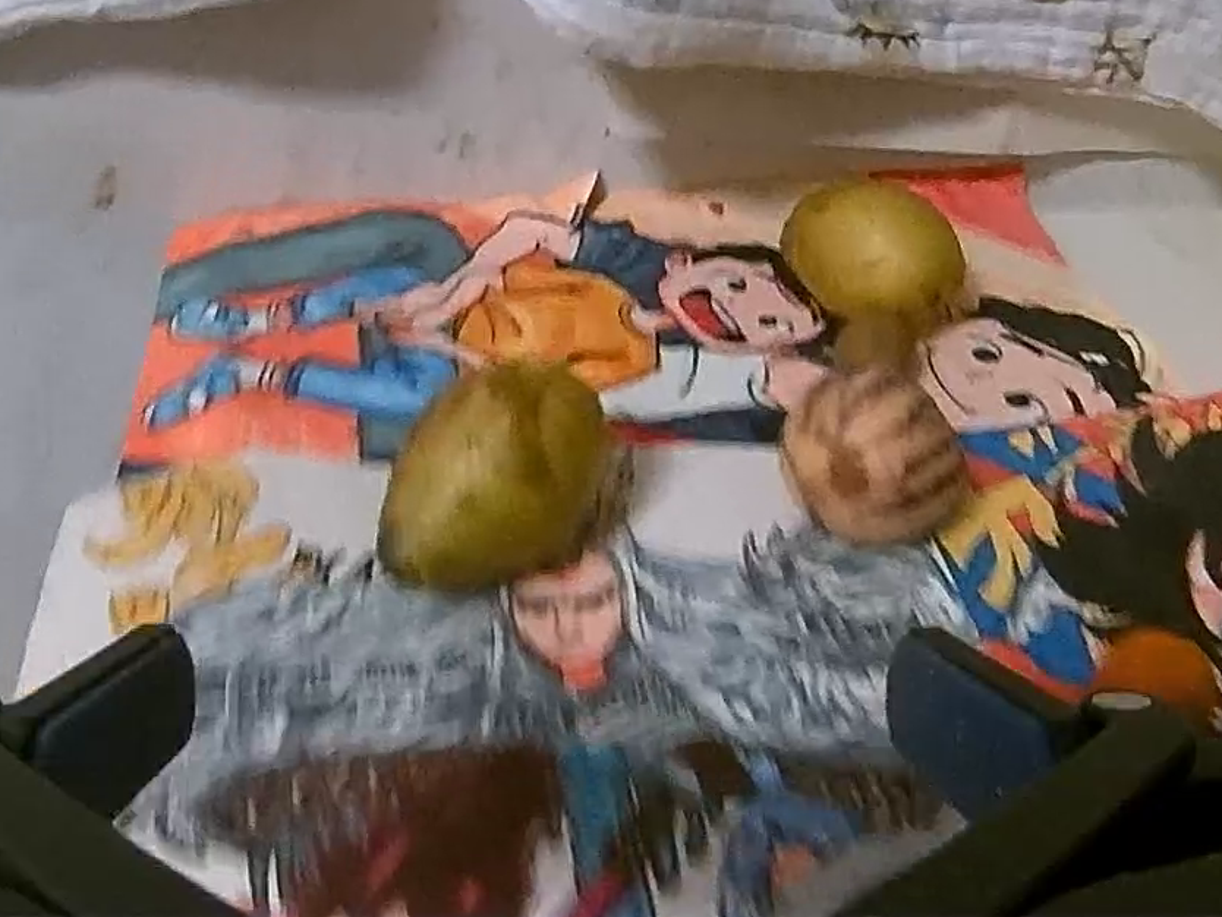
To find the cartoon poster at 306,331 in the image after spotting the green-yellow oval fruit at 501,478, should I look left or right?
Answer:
left
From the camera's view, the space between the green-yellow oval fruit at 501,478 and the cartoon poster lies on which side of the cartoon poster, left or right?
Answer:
right
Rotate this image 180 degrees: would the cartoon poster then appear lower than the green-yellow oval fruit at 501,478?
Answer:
yes
